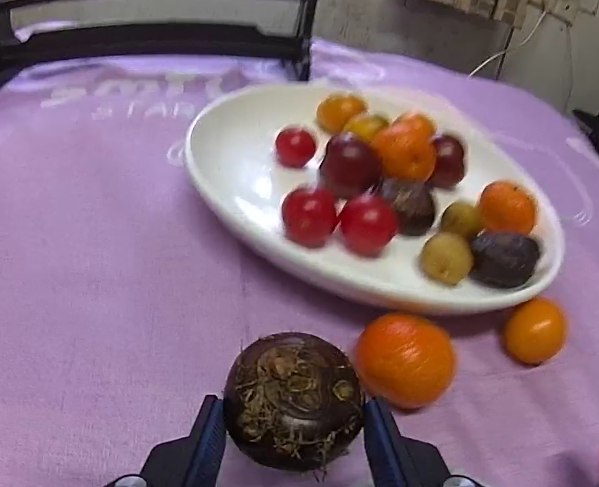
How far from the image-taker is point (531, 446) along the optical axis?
6.43 inches

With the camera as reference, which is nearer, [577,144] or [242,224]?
[242,224]

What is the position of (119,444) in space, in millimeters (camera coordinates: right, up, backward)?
(-69, -74, -136)

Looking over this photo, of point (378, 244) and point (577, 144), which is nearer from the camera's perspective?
point (378, 244)

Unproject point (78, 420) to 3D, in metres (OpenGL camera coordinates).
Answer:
(-0.088, -0.067, -0.140)

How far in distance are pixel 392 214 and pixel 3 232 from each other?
0.225 m

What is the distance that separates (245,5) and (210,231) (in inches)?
35.84

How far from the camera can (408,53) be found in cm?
104.4

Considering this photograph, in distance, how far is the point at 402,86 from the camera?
0.459 m

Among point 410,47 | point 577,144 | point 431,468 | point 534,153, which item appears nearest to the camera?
point 431,468

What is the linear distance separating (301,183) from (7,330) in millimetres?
198

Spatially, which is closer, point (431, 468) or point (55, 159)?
point (431, 468)

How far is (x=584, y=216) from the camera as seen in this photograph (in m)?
0.337

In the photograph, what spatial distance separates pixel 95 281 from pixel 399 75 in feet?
1.424

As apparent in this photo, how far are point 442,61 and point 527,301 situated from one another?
104.6 cm

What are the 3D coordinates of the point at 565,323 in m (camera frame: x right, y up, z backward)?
(0.147, -0.039, -0.196)

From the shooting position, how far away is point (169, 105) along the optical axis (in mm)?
338

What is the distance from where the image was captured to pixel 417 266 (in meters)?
0.235

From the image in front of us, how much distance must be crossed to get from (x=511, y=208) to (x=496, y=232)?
41 mm

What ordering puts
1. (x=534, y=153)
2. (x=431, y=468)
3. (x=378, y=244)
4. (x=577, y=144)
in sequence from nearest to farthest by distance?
(x=431, y=468), (x=378, y=244), (x=534, y=153), (x=577, y=144)

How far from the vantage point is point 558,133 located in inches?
19.01

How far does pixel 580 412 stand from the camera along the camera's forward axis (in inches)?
7.16

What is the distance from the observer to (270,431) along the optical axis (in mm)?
104
